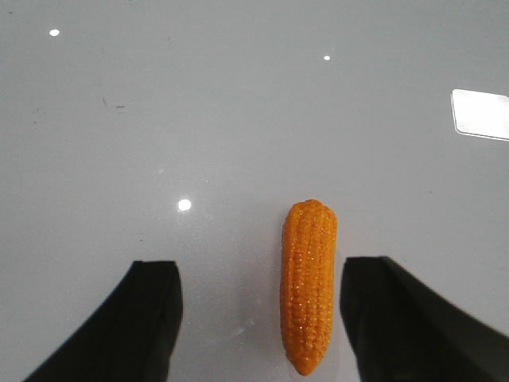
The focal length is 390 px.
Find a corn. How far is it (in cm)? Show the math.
Pixel: (310, 228)
Opposite edges: (281, 286), (333, 288)
Size in the image = √((333 - 281)² + (288 - 286)²) = 52 px
Real size ≈ 4.0 cm
Depth = focal length × real size / size in the image = 390 × 4.0 / 52 = 30.0 cm
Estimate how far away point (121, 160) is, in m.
0.407
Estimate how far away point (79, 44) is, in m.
0.512
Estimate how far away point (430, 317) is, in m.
0.080
